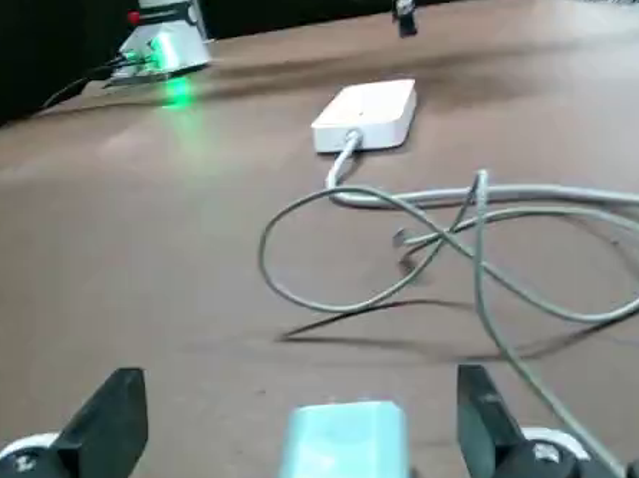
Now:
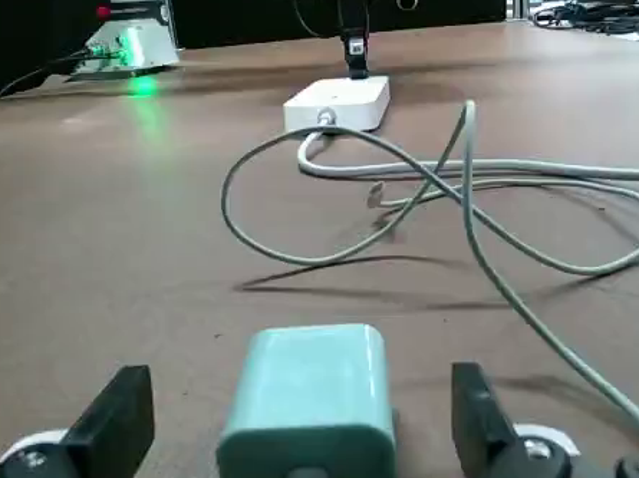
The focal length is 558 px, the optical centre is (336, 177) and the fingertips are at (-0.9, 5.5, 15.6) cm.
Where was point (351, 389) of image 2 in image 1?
[375, 474]
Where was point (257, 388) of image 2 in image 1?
[296, 471]
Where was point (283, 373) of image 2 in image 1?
[318, 455]
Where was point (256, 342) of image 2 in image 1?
[294, 421]
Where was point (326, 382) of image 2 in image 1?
[353, 465]
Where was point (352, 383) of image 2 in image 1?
[376, 468]
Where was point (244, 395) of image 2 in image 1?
out of view
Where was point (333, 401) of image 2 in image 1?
out of view
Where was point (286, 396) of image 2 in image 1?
out of view
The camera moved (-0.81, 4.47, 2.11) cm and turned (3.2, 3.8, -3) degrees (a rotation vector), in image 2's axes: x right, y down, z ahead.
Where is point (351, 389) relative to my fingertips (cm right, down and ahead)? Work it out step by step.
In image 1: (375, 474)
Lens distortion: small
Corrected for the turn = (375, 474) rotated by (-3.2, -3.8, 3) degrees = (322, 515)
Shift in y = 515 - 389 = 126 px
Pixels from centre = 515 - 177 = 338 px
Depth = (focal length · move down - pixels from centre · move ahead) / shift = (558 · 4.47 - 338 · 2.11) / 126 = (2494.26 - 713.18) / 126 = 1781.08 / 126 = 14.1 cm
Right of the camera = (x - centre x) · depth / focal length = (351 - 336) · 14.1 / 558 = 0.4 cm
Down from the camera = (y - centre y) · depth / focal length = (389 - 177) · 14.1 / 558 = 5.4 cm
From the fingertips = (right, down, depth) - fingertips = (0.4, 5.4, 14.1) - (-0.9, 5.5, 15.6) = (1.3, -0.1, -1.5) cm
Between the fingers? yes
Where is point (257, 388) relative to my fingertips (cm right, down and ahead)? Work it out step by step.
In image 1: (296, 471)
Lens distortion: small
Corrected for the turn = (296, 471) rotated by (-3.2, -3.8, 3) degrees = (240, 511)
Shift in y = 511 - 388 = 123 px
Pixels from centre = 511 - 177 = 334 px
Depth = (focal length · move down - pixels from centre · move ahead) / shift = (558 · 4.47 - 334 · 2.11) / 123 = (2494.26 - 704.74) / 123 = 1789.52 / 123 = 14.5 cm
Right of the camera = (x - centre x) · depth / focal length = (257 - 336) · 14.5 / 558 = -2.1 cm
Down from the camera = (y - centre y) · depth / focal length = (388 - 177) · 14.5 / 558 = 5.5 cm
From the fingertips = (right, down, depth) - fingertips = (-2.1, 5.5, 14.5) - (-0.9, 5.5, 15.6) = (-1.2, 0.0, -1.1) cm
Between the fingers? yes
